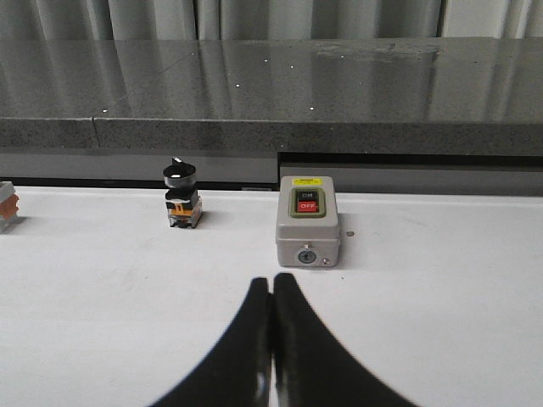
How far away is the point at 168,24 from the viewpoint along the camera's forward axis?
40.69 inches

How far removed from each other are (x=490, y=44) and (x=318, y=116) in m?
0.623

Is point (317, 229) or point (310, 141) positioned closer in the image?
point (317, 229)

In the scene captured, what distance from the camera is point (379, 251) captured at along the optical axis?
0.418 metres

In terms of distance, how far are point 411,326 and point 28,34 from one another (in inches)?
47.56

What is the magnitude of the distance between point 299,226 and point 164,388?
0.167m

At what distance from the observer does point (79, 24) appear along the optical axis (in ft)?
3.559

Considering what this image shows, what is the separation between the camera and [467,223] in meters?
0.460

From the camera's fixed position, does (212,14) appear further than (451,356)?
Yes

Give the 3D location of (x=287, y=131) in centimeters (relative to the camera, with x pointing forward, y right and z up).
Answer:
(48.6, 2.1, 7.2)

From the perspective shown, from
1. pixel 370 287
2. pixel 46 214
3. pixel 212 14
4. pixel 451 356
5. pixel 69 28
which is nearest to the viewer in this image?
pixel 451 356

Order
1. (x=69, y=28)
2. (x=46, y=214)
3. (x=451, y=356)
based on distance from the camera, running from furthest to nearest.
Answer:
1. (x=69, y=28)
2. (x=46, y=214)
3. (x=451, y=356)

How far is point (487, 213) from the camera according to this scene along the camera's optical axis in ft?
1.566

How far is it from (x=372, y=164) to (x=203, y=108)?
22.4 centimetres

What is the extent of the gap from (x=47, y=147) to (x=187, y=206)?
8.55 inches

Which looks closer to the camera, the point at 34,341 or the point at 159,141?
the point at 34,341

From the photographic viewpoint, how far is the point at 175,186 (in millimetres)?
438

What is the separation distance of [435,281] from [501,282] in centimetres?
5.6

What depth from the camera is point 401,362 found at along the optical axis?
0.302 metres

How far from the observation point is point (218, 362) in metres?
0.072

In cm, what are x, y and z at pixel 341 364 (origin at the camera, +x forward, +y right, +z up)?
(7.1, 1.2, -2.9)

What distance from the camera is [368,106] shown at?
52.5cm

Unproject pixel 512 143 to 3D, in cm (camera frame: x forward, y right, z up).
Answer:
(46.6, 26.9, 5.5)
